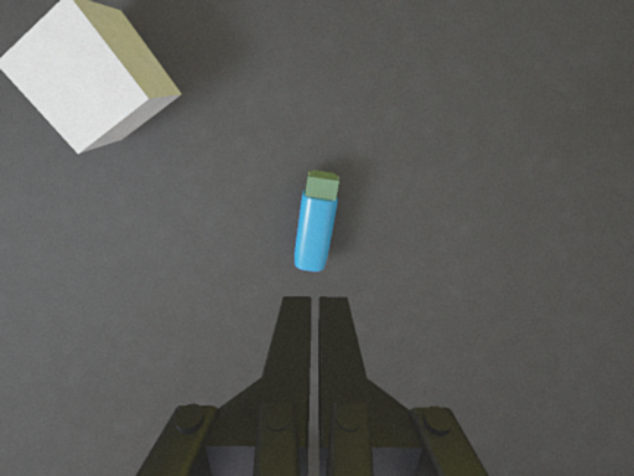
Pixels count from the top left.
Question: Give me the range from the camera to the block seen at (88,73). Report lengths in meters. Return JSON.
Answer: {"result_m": 0.121}

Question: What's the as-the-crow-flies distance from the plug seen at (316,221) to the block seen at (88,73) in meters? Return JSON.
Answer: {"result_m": 0.105}

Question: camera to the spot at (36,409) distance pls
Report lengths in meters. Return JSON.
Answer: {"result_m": 0.251}

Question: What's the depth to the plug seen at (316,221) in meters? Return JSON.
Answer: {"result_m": 0.162}

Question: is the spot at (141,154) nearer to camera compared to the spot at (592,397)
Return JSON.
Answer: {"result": true}

